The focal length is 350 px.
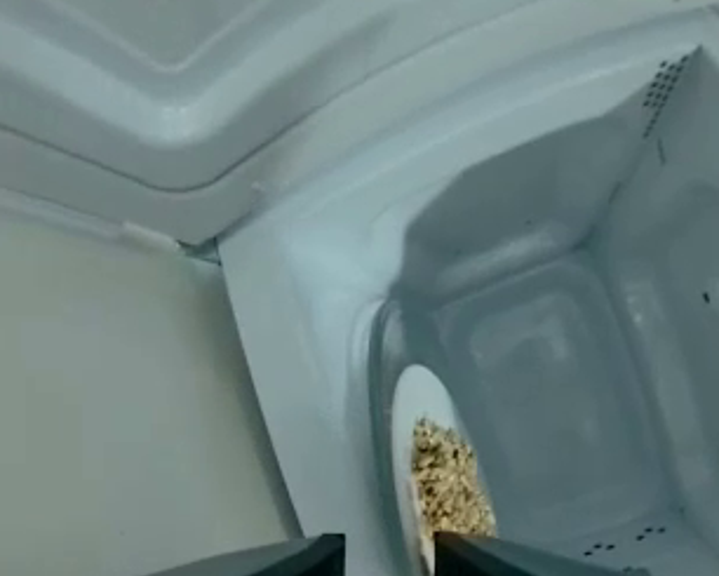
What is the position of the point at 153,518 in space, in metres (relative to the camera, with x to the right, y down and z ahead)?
(-0.066, 0.067, 0.087)

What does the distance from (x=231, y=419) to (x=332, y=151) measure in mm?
109

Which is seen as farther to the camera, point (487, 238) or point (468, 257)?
point (468, 257)

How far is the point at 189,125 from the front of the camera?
3.87 inches

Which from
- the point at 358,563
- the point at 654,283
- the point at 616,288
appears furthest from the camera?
the point at 616,288

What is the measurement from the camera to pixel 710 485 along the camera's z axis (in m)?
0.170

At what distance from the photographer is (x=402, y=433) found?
140 mm

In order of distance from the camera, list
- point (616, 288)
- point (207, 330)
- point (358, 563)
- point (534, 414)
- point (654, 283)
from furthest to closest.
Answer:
point (534, 414) > point (616, 288) > point (654, 283) > point (207, 330) > point (358, 563)

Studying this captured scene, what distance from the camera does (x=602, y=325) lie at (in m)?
0.305

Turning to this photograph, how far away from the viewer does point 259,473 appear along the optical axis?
0.437 feet

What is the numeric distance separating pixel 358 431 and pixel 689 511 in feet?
1.084

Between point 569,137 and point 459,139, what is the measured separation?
68 mm

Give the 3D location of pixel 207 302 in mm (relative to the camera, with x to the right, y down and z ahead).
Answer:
(-67, 5, 153)

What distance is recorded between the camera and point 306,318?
0.137 metres

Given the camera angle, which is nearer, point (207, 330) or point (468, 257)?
point (207, 330)

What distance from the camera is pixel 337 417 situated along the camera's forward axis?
0.406 feet

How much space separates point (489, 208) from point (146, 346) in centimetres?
21.3

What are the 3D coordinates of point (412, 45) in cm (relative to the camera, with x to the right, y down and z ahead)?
(1.3, -6.9, 9.3)

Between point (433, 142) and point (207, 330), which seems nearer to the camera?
point (433, 142)

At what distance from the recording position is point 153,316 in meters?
0.126

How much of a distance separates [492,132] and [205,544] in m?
0.177

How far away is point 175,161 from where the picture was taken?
0.104 metres

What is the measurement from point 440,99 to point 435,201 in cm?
9.5
